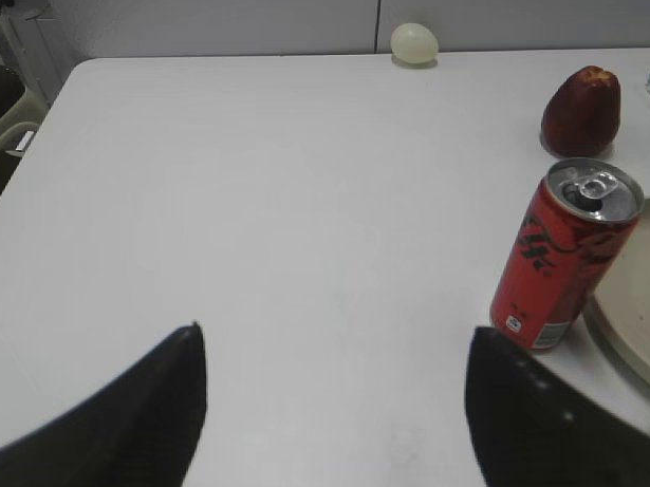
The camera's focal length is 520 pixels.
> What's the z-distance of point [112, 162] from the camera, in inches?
Somewhere near 20.9 inches.
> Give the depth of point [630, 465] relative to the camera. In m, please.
It's 0.068 metres away.
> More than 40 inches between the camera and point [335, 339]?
no
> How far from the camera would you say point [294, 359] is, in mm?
Looks like 386 millimetres.
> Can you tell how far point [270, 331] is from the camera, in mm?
Depth: 401 millimetres.
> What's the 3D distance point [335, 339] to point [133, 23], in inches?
About 19.0 inches.
